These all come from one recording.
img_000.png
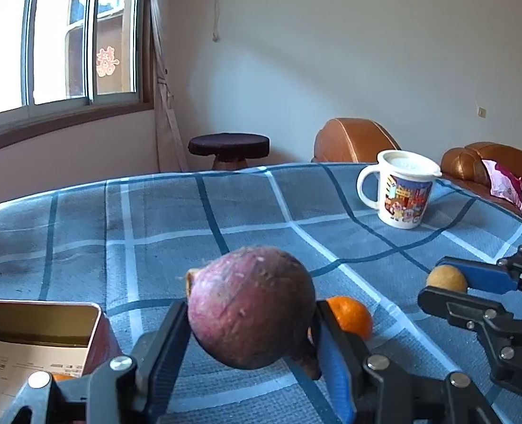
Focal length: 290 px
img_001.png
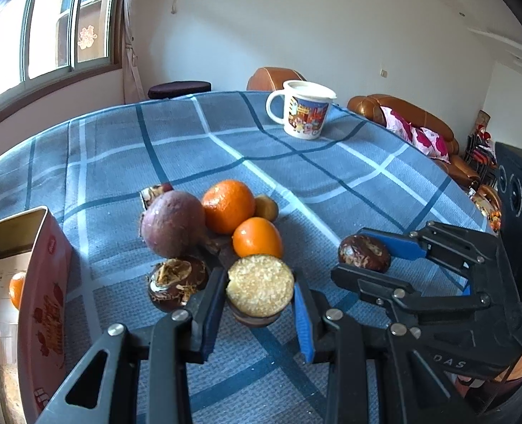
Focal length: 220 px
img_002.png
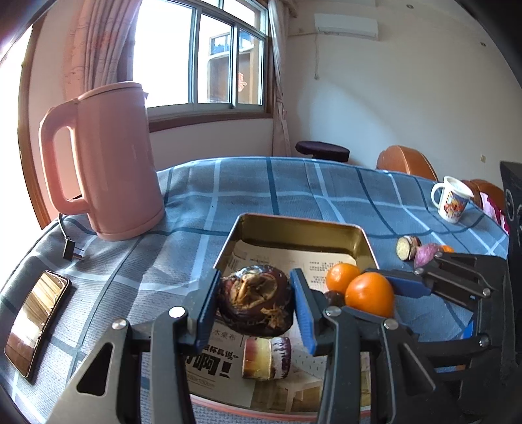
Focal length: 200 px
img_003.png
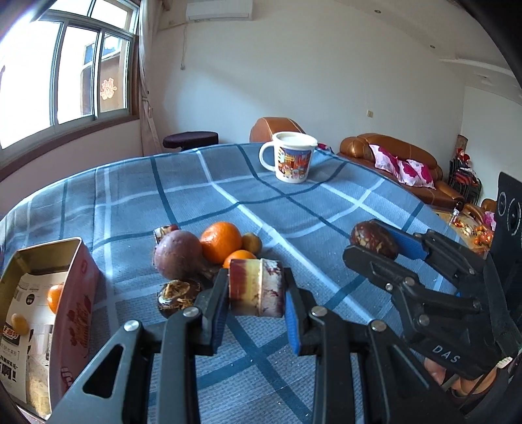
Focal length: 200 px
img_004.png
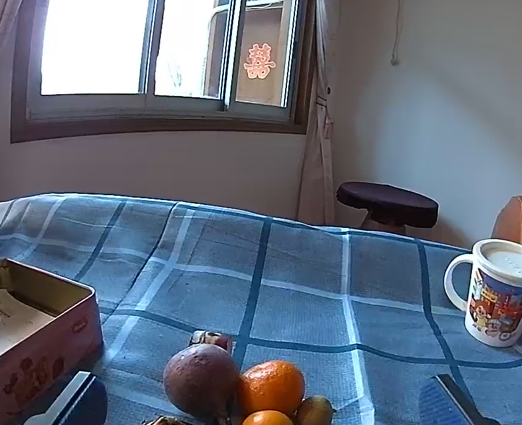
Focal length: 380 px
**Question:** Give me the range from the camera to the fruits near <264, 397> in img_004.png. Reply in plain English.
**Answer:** 217 millimetres, roughly.

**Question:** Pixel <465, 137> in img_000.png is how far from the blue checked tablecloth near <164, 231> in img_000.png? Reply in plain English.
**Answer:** They're about 2854 millimetres apart.

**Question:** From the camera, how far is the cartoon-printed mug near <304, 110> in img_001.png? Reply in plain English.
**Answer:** Roughly 343 millimetres.

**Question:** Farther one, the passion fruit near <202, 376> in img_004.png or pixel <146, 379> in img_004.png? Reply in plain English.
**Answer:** That's pixel <146, 379> in img_004.png.

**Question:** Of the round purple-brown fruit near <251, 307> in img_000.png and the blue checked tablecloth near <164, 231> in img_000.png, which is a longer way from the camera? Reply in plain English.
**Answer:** The blue checked tablecloth, by depth.

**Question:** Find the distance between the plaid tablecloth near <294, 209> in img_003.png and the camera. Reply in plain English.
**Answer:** The camera is 328 millimetres from the plaid tablecloth near <294, 209> in img_003.png.

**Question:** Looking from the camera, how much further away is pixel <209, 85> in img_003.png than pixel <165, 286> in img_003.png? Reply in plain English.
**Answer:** by 1752 millimetres

